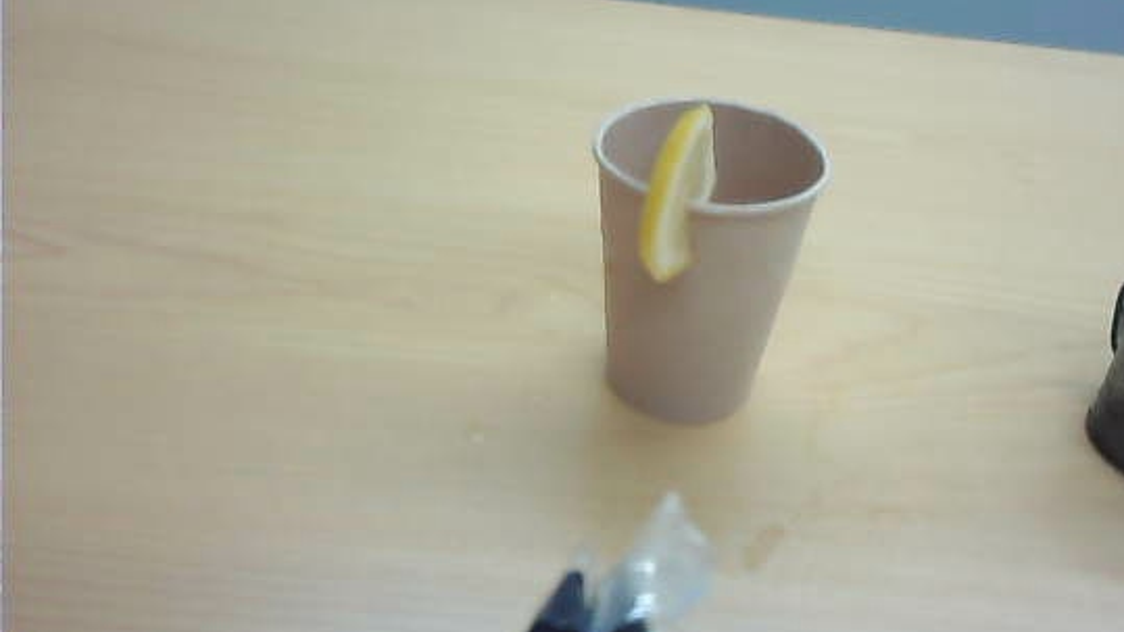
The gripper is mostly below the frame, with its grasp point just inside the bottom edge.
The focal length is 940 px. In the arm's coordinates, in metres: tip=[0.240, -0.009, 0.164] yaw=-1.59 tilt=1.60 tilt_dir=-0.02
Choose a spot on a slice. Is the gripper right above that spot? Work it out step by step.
Slice: pixel (676, 195)
Where the gripper would land: below the picture
Error right in the picture ≈ 0.009 m
Error up in the picture ≈ 0.157 m
Picture right, in the arm's axes = (cos(yaw), sin(yaw)) = (cos(-1.59), sin(-1.59)) = (-0.019, -1.000)
Picture up, in the arm's axes = (-sin(yaw), cos(yaw)) = (1.000, -0.019)
Move = error right × picture right + error up × picture up = 0.009 × (-0.019, -1.000) + 0.157 × (1.000, -0.019) = (0.157, -0.012) m
New position = tip + move = (0.240, -0.009) + (0.157, -0.012) = (0.397, -0.021) m
Length of the move = √(0.157² + (-0.012)²) = 0.157 m
Lined up (within 0.02 m)? 0.157 ≥ 0.02, so no
